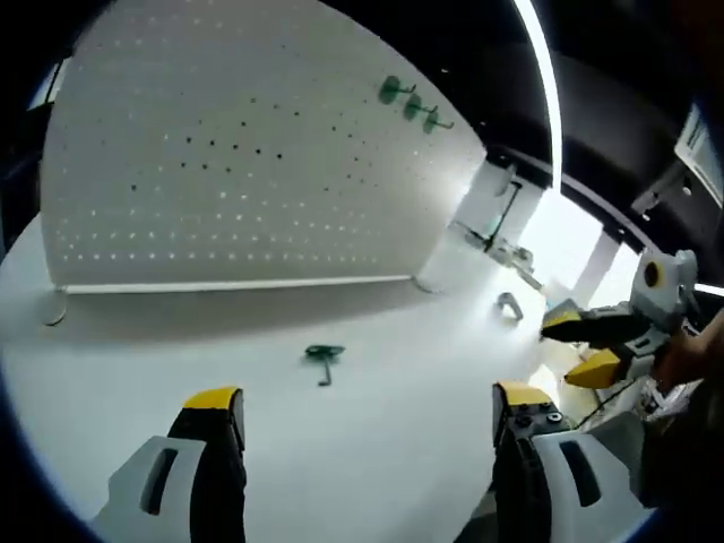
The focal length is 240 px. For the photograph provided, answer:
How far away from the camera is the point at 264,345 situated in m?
0.236

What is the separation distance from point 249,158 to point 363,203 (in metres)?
0.181

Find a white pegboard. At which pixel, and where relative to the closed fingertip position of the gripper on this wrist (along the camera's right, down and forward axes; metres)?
[238, 170], offset (-0.129, -0.161, 0.083)

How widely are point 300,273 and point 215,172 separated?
0.642 ft

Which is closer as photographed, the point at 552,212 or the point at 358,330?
the point at 358,330

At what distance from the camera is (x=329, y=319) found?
12.74 inches

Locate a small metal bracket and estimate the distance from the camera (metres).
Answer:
[511,302], 0.720 metres

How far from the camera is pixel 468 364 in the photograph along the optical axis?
1.189ft

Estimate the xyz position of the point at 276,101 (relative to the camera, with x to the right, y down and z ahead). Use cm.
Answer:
(-9.0, -17.8, 18.4)

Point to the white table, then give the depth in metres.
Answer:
[373, 441], 0.188 metres

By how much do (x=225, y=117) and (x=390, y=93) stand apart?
0.679ft

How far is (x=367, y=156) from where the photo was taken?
296mm

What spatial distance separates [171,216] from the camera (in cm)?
18.4

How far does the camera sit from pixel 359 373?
0.260 metres

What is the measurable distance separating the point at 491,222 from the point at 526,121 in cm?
217.5

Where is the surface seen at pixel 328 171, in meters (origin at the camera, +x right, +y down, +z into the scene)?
(-0.045, -0.131, 0.278)

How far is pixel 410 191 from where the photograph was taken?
392 millimetres

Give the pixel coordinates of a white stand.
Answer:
[317,204]

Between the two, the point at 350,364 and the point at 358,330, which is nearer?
the point at 350,364

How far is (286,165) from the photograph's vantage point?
0.786 ft

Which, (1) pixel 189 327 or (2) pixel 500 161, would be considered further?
(2) pixel 500 161
